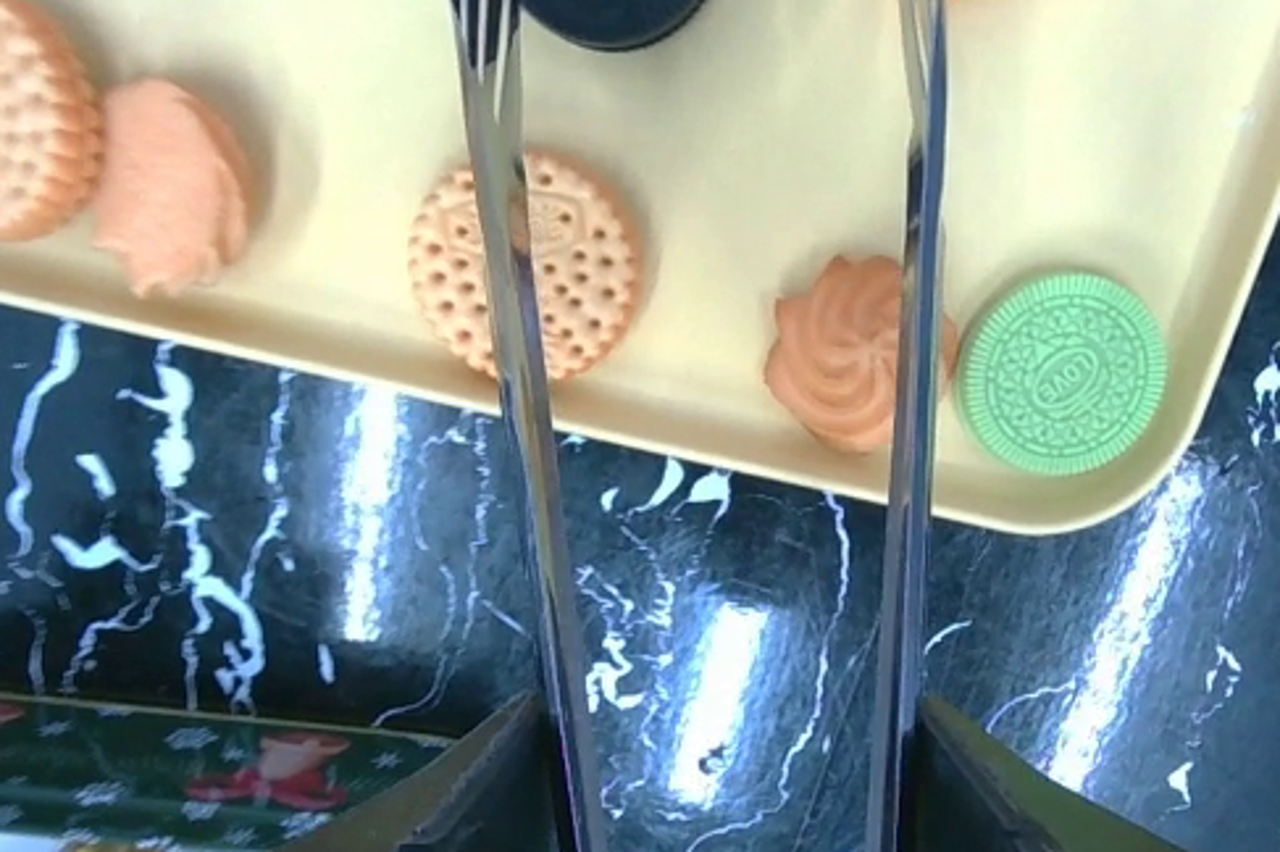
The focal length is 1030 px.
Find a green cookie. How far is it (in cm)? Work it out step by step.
Pixel: (1063, 374)
Edge pixels: (985, 449), (1138, 297)
Apparent size = √((1138 - 985)² + (449 - 297)²) = 216 px
True size ≈ 4.5 cm
Depth = focal length · true size / apparent size = 1030 · 4.5 / 216 = 21.5 cm
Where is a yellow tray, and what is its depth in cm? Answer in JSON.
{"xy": [729, 190], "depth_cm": 21.8}
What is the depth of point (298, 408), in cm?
23.8
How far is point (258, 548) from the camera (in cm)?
25.0
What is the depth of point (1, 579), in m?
0.253
